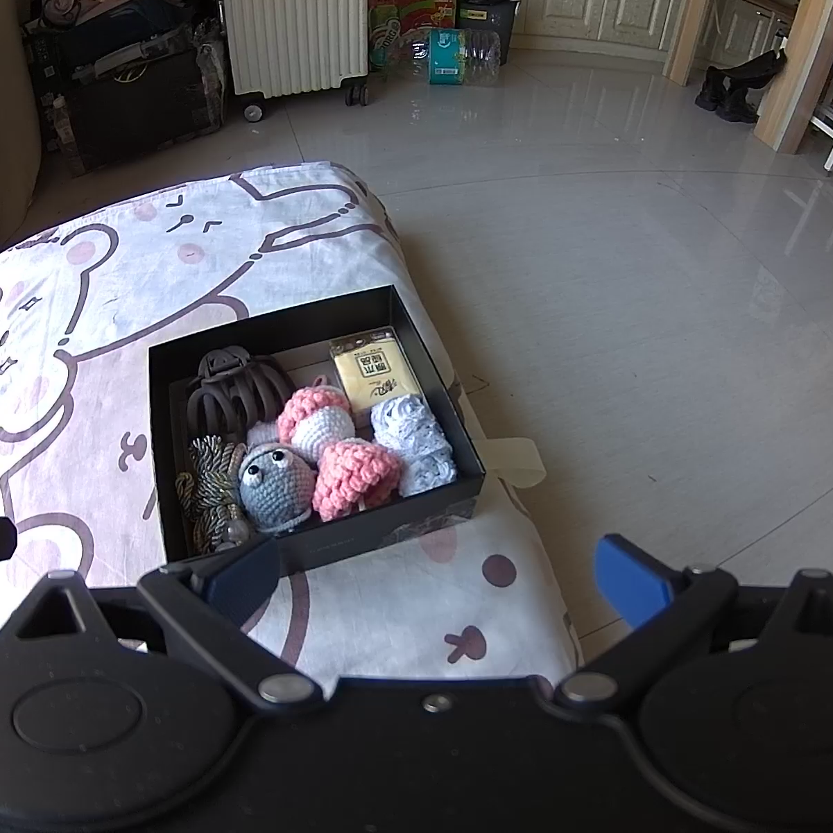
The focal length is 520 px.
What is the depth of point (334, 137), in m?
1.05
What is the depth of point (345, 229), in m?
0.55
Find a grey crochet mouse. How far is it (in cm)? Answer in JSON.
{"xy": [277, 483], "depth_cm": 31.2}
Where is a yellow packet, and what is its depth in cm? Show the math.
Pixel: (374, 372)
Edges: (341, 381), (405, 356)
Apparent size = sqrt((405 - 341)^2 + (381 - 356)^2) = 69 px
Physical size ≈ 5.4 cm
Depth = focal length * physical size / apparent size = 520 * 5.4 / 69 = 40.7 cm
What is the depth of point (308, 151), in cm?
101.2
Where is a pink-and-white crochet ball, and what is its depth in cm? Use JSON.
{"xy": [318, 421], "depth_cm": 34.0}
